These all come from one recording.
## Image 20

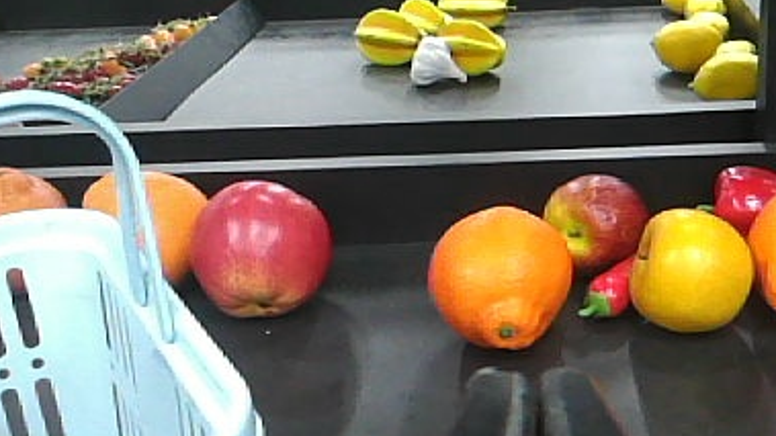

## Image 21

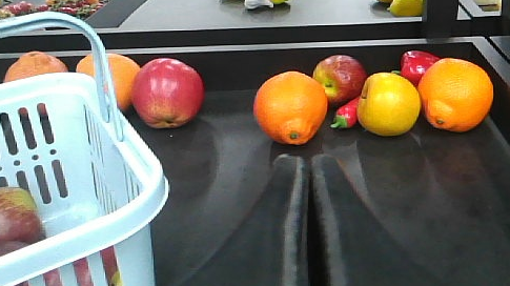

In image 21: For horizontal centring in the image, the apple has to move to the right.
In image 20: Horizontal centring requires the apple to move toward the right.
